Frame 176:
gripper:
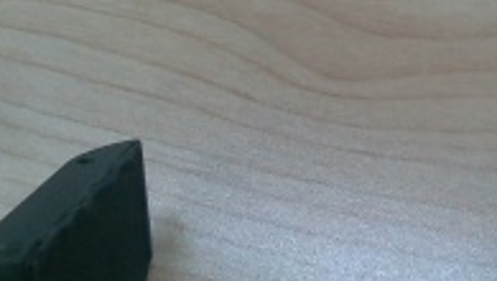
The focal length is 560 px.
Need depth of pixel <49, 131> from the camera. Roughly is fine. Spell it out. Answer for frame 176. twelve centimetres
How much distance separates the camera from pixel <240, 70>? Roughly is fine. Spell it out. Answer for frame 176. thirteen centimetres
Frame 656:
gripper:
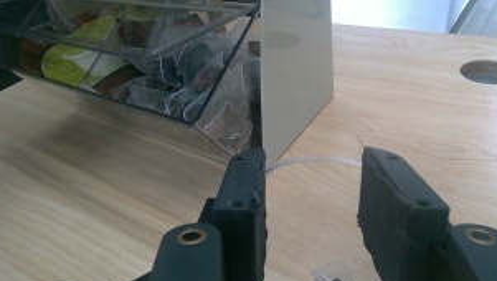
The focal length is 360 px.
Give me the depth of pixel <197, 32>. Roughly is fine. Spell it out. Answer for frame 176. thirteen centimetres
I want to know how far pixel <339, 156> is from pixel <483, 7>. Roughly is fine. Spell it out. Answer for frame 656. two hundred nineteen centimetres
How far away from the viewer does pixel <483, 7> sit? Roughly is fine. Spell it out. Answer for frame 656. one hundred ninety-two centimetres
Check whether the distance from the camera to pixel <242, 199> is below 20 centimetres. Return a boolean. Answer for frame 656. true
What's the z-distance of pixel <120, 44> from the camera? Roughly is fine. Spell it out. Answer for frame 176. thirteen centimetres
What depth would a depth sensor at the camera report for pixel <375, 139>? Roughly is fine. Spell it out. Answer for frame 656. twenty-nine centimetres
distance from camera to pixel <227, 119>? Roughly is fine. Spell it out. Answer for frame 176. twelve centimetres
